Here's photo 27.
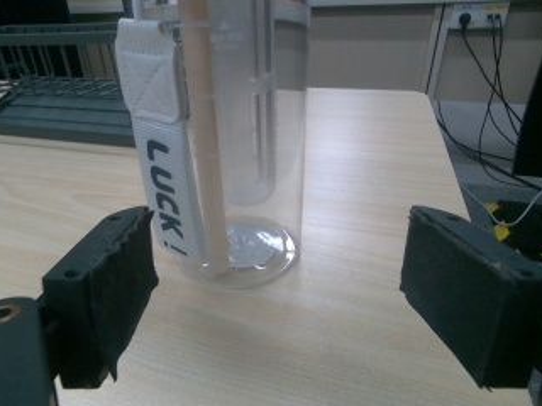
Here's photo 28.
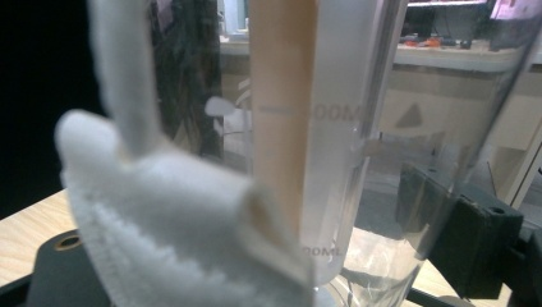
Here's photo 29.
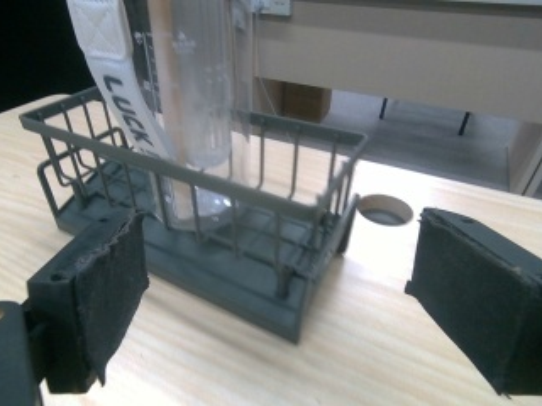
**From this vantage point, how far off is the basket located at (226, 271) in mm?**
259

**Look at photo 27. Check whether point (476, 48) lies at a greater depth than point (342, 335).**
Yes.

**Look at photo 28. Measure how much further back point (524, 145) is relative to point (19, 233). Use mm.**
798

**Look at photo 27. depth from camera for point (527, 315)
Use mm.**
69

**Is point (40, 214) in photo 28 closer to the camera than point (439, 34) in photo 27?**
Yes.

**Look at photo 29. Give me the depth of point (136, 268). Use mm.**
89

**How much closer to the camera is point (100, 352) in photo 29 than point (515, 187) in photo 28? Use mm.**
1146

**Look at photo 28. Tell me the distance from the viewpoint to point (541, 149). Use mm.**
1113

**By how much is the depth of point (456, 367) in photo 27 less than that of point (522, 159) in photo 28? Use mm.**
1022

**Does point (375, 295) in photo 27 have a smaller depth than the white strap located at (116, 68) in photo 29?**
No.

